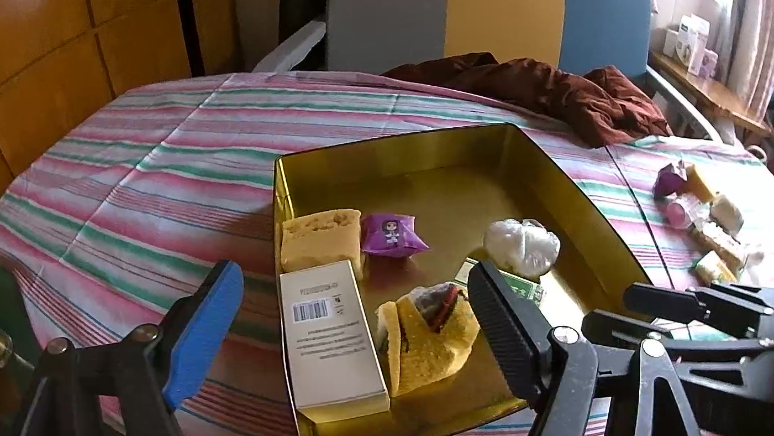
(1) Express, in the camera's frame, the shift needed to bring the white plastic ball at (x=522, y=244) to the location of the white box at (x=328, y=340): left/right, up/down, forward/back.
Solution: left: 15.5 cm / down: 3.7 cm / back: 7.4 cm
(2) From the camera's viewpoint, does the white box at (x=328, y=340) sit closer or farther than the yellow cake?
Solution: closer
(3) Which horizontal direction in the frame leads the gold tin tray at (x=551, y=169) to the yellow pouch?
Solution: left
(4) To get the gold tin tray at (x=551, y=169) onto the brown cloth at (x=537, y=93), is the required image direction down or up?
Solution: up
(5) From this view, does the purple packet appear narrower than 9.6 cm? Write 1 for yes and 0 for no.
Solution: 1
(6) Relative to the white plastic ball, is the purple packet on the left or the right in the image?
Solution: left
